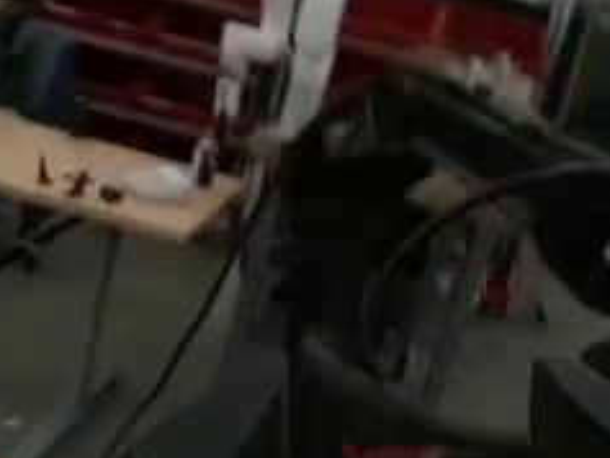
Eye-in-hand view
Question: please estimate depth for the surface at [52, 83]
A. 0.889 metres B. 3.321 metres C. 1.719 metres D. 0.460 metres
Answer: B

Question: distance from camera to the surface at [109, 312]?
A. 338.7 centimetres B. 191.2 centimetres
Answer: A

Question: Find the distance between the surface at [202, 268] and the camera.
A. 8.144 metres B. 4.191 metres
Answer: B

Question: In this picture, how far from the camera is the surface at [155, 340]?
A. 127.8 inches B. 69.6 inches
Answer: A

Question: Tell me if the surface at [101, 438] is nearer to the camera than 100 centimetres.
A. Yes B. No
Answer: B

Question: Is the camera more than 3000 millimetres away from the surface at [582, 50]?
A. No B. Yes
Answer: B

